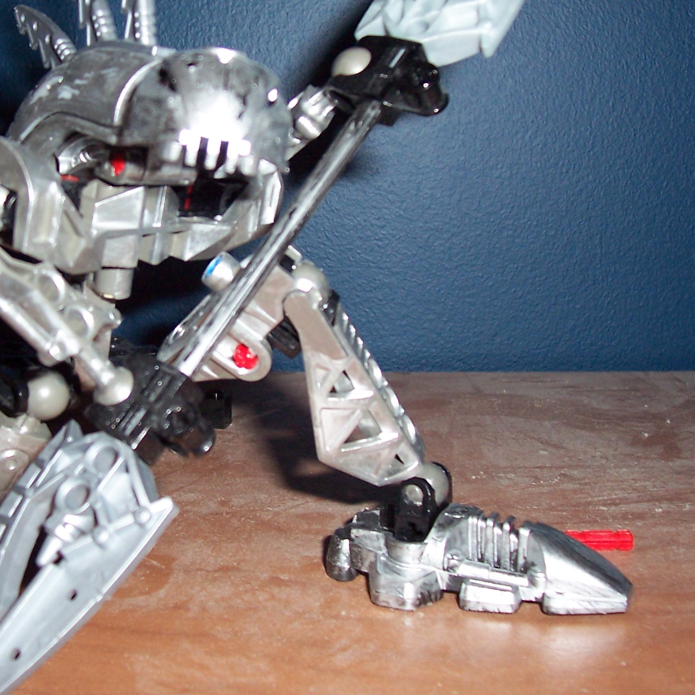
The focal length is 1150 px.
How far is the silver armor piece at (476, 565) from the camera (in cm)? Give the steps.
Endpoints: (323, 563), (620, 571)
Physical size: about 6.6 cm
Size in pixels = sqrt((620 - 323)^2 + (571 - 563)^2) = 297 px
Distance from the camera = focal length * physical size / size in pixels = 1150 * 6.6 / 297 = 25.6 cm
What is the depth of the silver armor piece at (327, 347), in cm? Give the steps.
Endpoints: (234, 322), (425, 462)
Physical size: about 5.2 cm
Size in pixels = sqrt((425 - 234)^2 + (462 - 322)^2) = 237 px
Distance from the camera = focal length * physical size / size in pixels = 1150 * 5.2 / 237 = 25.2 cm
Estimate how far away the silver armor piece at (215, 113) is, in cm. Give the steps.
Endpoints: (125, 116), (291, 116)
Physical size: about 3.4 cm
Size in pixels = 291 - 125 = 166 px
Distance from the camera = focal length * physical size / size in pixels = 1150 * 3.4 / 166 = 23.6 cm
